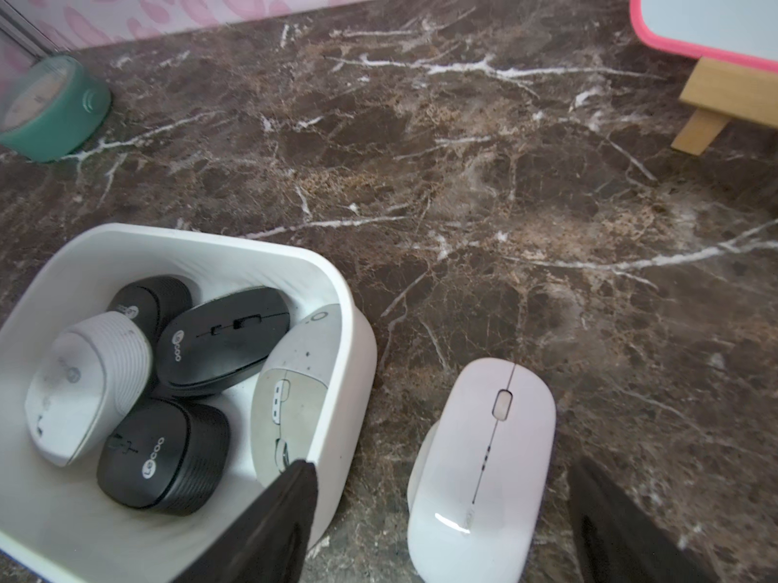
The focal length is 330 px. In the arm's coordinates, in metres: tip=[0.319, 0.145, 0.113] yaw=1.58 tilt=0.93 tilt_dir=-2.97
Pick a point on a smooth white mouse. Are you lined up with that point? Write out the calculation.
Smooth white mouse: at (484, 456)
Where the gripper would land if lowered straight down: (469, 471)
Gap right in the image ≈ 0.007 m
Gap up in the image ≈ 0.006 m
Image right, in the arm's axes = (cos(yaw), sin(yaw)) = (cos(1.58), sin(1.58)) = (-0.009, 1.000)
Image up, in the arm's axes = (-sin(yaw), cos(yaw)) = (-1.000, -0.009)
Move = gap right * image right + gap up * image up = 0.007 * (-0.009, 1.000) + 0.006 * (-1.000, -0.009) = (-0.006, 0.007) m
Goal = tip + move = (0.319, 0.145) + (-0.006, 0.007) = (0.313, 0.152) m
Distance to move = sqrt((-0.006)^2 + 0.007^2) = 0.009 m
Lined up (within 0.02 m)? 0.009 < 0.02, so yes
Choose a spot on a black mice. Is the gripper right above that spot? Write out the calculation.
Black mice: at (218, 341)
Where the gripper would land if lowered straight down: (469, 471)
Gap right in the image ≈ -0.164 m
Gap up in the image ≈ 0.070 m
Image right, in the arm's axes = (cos(yaw), sin(yaw)) = (cos(1.58), sin(1.58)) = (-0.009, 1.000)
Image up, in the arm's axes = (-sin(yaw), cos(yaw)) = (-1.000, -0.009)
Move = gap right * image right + gap up * image up = -0.164 * (-0.009, 1.000) + 0.070 * (-1.000, -0.009) = (-0.069, -0.165) m
Goal = tip + move = (0.319, 0.145) + (-0.069, -0.165) = (0.250, -0.020) m
Distance to move = sqrt((-0.069)^2 + (-0.165)^2) = 0.179 m
Lined up (within 0.02 m)? 0.179 >= 0.02, so no
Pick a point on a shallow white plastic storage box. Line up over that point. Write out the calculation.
Shallow white plastic storage box: at (143, 539)
Where the gripper would land if lowered straight down: (469, 471)
Gap right in the image ≈ -0.178 m
Gap up in the image ≈ -0.033 m
Image right, in the arm's axes = (cos(yaw), sin(yaw)) = (cos(1.58), sin(1.58)) = (-0.009, 1.000)
Image up, in the arm's axes = (-sin(yaw), cos(yaw)) = (-1.000, -0.009)
Move = gap right * image right + gap up * image up = -0.178 * (-0.009, 1.000) + (-0.033) * (-1.000, -0.009) = (0.035, -0.178) m
Goal = tip + move = (0.319, 0.145) + (0.035, -0.178) = (0.354, -0.033) m
Distance to move = sqrt(0.035^2 + (-0.178)^2) = 0.181 m
Lined up already (within 0.02 m)? 0.181 >= 0.02, so no
